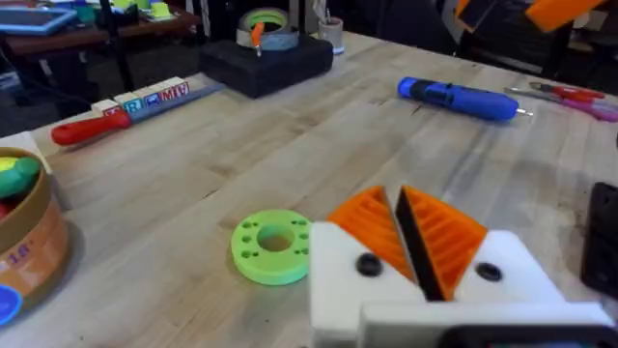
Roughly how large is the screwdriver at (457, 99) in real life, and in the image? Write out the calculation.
Physical size: about 20.6 cm
Endpoints: (397, 87), (517, 111)
Apparent size = sqrt((517 - 397)^2 + (111 - 87)^2) = 122 px
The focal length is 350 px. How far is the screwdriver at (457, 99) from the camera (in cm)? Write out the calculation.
Depth = focal length * physical size / apparent size = 350 * 20.6 / 122 = 59.1 cm
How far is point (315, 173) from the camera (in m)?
0.474
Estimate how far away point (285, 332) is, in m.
0.296
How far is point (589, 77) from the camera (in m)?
1.519
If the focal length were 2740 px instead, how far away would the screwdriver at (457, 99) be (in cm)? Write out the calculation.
Depth = focal length * physical size / apparent size = 2740 * 20.6 / 122 = 462.7 cm
